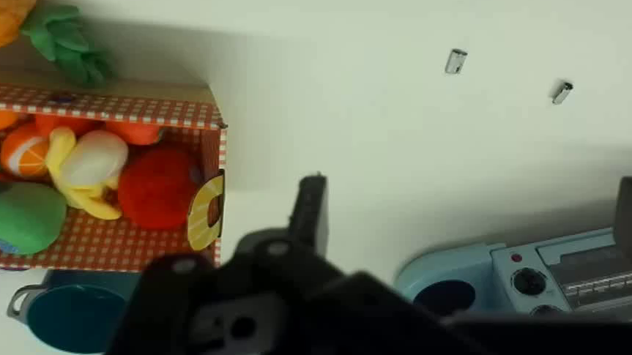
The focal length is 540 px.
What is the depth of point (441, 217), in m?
0.680
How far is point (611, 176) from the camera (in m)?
0.682
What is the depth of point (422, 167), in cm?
63.3
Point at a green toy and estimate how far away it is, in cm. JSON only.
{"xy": [14, 210], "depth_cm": 46.9}
